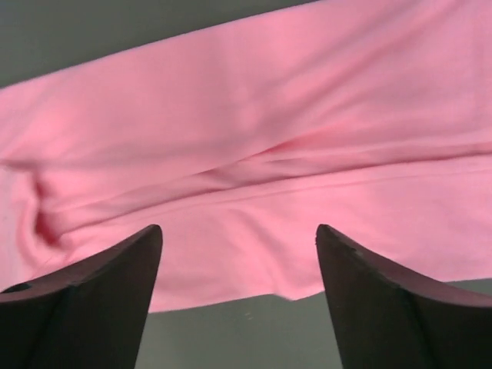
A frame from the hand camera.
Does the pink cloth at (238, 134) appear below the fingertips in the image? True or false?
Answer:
false
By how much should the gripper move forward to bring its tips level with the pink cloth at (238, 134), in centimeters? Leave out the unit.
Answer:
10.1
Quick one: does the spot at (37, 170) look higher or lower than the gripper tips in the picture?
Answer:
higher
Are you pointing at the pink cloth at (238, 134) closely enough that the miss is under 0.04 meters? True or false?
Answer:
true
